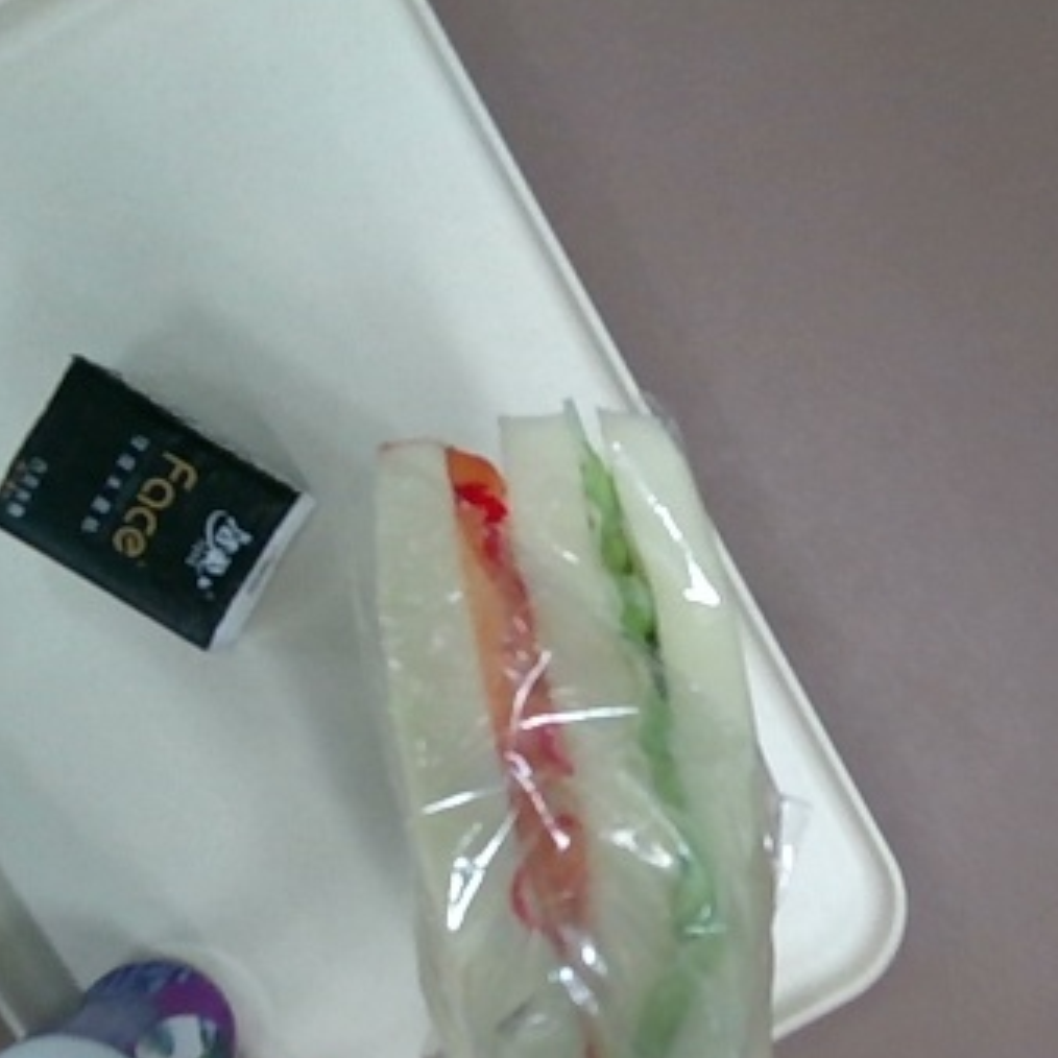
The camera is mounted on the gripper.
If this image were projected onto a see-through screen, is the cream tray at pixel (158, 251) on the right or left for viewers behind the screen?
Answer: right
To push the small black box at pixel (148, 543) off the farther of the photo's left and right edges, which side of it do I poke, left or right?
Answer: left
